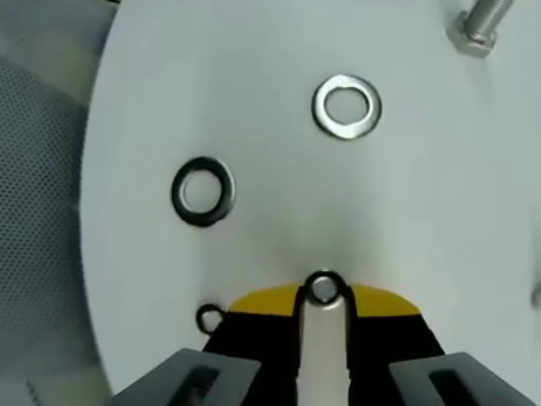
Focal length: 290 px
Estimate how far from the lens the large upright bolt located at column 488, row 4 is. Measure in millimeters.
approximately 89 mm
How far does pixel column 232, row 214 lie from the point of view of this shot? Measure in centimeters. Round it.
approximately 14 cm
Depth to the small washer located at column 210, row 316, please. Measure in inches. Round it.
approximately 5 in
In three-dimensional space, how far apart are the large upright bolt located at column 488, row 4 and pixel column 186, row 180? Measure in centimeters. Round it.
approximately 18 cm
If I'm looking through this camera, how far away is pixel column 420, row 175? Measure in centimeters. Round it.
approximately 12 cm
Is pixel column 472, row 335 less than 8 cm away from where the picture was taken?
no
